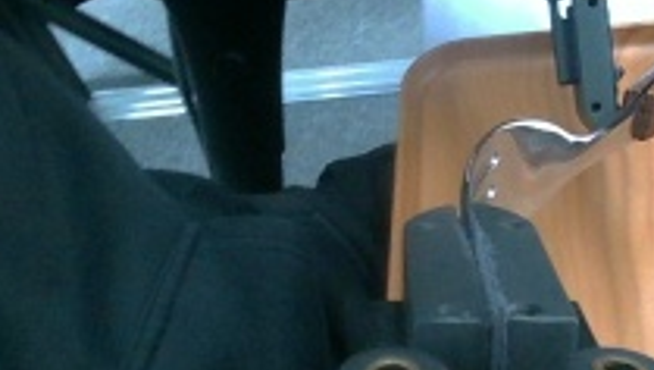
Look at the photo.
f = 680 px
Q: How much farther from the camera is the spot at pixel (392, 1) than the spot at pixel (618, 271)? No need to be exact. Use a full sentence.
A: The depth of the spot at pixel (392, 1) minus the depth of the spot at pixel (618, 271) comes out to 150 centimetres.
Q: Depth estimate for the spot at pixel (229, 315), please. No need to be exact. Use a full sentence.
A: The distance from the camera to the spot at pixel (229, 315) comes out to 27 centimetres.
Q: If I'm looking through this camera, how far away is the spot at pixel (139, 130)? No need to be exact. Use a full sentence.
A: The distance between the lens and the spot at pixel (139, 130) is 172 centimetres.
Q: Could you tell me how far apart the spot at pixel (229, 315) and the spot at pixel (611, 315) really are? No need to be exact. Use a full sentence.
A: The distance from the spot at pixel (229, 315) to the spot at pixel (611, 315) is 15 centimetres.
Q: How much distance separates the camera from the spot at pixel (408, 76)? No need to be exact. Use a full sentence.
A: The spot at pixel (408, 76) appears at a camera distance of 34 centimetres.
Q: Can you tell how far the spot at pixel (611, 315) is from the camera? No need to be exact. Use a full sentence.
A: Along the camera's viewing axis, the spot at pixel (611, 315) is 24 centimetres out.
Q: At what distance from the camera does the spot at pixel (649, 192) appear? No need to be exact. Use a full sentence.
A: The picture puts the spot at pixel (649, 192) at a depth of 27 centimetres.
